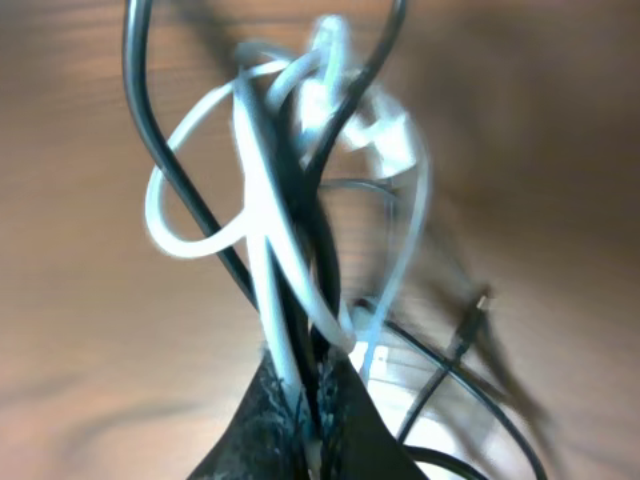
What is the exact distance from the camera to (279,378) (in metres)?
0.08

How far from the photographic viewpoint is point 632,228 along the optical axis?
0.525ft

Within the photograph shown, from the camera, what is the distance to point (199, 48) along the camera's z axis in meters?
0.21

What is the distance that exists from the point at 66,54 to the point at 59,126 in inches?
1.63

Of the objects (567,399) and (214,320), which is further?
(214,320)

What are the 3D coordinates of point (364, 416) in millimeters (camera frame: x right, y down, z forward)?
(7, 28, 69)

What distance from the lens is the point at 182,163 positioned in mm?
214

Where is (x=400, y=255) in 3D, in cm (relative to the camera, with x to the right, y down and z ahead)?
(3.3, 0.6, 18.3)

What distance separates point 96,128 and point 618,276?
0.25m

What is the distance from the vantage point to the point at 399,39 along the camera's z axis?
7.25 inches

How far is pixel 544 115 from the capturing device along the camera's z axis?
6.62 inches

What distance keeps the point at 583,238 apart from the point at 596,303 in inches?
0.95

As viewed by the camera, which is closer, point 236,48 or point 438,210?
point 438,210

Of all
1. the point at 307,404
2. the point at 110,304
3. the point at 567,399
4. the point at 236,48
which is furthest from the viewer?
the point at 110,304

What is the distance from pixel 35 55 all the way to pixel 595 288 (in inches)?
12.14

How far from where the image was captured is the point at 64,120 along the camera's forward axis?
0.776ft

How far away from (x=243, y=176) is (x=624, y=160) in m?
0.15

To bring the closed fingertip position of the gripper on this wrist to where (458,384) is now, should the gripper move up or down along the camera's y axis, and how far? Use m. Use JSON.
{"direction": "down", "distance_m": 0.023}

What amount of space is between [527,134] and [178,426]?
20.6 centimetres

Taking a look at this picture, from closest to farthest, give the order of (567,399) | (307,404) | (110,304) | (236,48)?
(307,404) < (567,399) < (236,48) < (110,304)

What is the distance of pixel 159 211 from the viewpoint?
217 millimetres

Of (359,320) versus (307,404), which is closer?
(307,404)

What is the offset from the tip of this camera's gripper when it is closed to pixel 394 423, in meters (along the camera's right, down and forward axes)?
(0.037, 0.042, 0.088)

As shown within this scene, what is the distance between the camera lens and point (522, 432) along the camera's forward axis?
0.555ft

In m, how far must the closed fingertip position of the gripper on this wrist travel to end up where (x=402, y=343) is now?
0.10

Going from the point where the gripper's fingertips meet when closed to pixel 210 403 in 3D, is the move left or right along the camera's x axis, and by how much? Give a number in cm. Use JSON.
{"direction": "left", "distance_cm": 4.8}

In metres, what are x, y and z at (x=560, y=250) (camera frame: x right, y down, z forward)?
(0.090, 0.004, 0.166)
